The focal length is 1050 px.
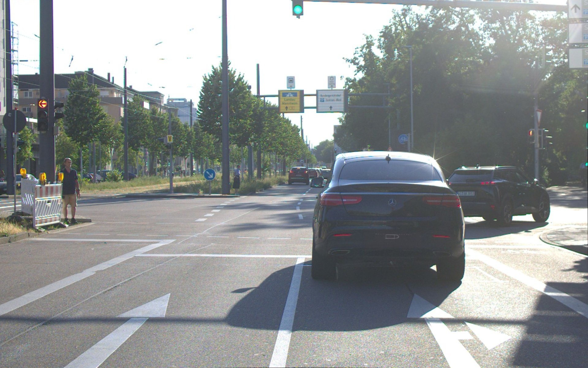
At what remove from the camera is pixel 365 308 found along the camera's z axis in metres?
11.4

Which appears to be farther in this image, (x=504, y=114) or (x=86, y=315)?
(x=504, y=114)

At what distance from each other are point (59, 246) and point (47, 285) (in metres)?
7.03

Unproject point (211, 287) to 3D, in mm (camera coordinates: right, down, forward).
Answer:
(-1018, 1336, 13221)

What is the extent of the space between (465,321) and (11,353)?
449cm

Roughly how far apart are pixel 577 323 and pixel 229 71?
174 feet

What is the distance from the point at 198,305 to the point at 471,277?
3.85 metres

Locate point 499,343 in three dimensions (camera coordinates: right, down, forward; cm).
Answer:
(181, 141, 914)

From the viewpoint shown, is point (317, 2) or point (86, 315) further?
point (317, 2)

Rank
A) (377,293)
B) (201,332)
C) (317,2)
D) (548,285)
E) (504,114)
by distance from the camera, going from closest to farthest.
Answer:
(201,332) → (377,293) → (548,285) → (317,2) → (504,114)

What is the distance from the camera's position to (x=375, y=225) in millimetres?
12890

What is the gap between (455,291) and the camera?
12941 millimetres

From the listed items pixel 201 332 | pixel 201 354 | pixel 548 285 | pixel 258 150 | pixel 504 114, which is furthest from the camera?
pixel 258 150

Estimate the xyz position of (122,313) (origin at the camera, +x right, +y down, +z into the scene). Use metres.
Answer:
(-1.78, 1.39, 11.06)

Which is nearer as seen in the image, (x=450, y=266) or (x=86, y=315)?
(x=86, y=315)

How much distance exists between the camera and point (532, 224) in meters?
28.3

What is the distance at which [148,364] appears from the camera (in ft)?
26.9

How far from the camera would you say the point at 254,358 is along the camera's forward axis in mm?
8471

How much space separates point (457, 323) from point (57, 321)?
3.94 metres

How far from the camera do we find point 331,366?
8.14 m

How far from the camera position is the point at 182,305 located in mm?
11443

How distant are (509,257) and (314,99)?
59295mm

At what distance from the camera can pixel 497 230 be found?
2589cm
